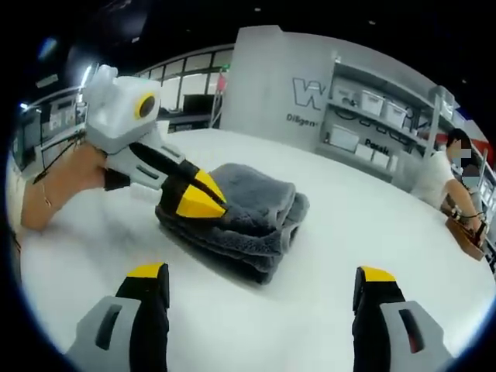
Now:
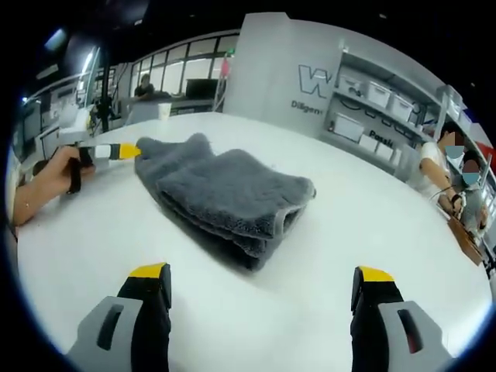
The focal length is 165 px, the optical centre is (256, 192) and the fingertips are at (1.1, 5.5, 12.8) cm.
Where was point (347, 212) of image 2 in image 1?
[345, 223]
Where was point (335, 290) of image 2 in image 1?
[335, 298]
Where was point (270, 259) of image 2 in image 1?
[276, 272]
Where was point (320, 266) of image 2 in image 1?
[320, 276]
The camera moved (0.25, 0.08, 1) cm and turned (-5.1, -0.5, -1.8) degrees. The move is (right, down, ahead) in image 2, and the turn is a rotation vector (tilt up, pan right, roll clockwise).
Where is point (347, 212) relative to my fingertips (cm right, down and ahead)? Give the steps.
Match in image 1: (345, 223)
Lens distortion: too large to triangulate
Estimated depth: about 28.6 cm
Right of the camera: about 17.8 cm
Down from the camera: about 3.9 cm
From the fingertips = (right, down, depth) - fingertips = (17.8, 3.9, 28.6) - (1.1, 5.5, 12.8) = (16.7, -1.6, 15.8) cm
Between the fingers? no
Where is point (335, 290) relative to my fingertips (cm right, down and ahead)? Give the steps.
Match in image 1: (335, 298)
Lens distortion: too large to triangulate
Estimated depth: about 14.3 cm
Right of the camera: about 8.7 cm
Down from the camera: about 10.7 cm
From the fingertips = (right, down, depth) - fingertips = (8.7, 10.7, 14.3) - (1.1, 5.5, 12.8) = (7.6, 5.2, 1.5) cm
Between the fingers? no
